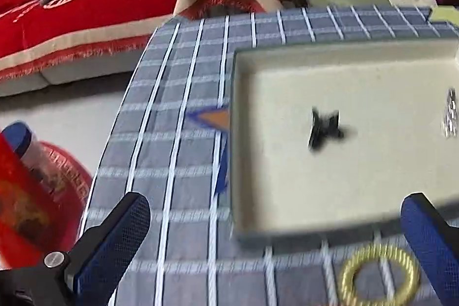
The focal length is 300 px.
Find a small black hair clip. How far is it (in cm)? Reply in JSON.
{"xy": [324, 127], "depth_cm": 26.3}
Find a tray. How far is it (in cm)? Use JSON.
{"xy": [387, 89], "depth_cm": 31.2}
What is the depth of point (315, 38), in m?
0.401
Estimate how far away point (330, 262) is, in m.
0.188
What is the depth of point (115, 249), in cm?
7.8
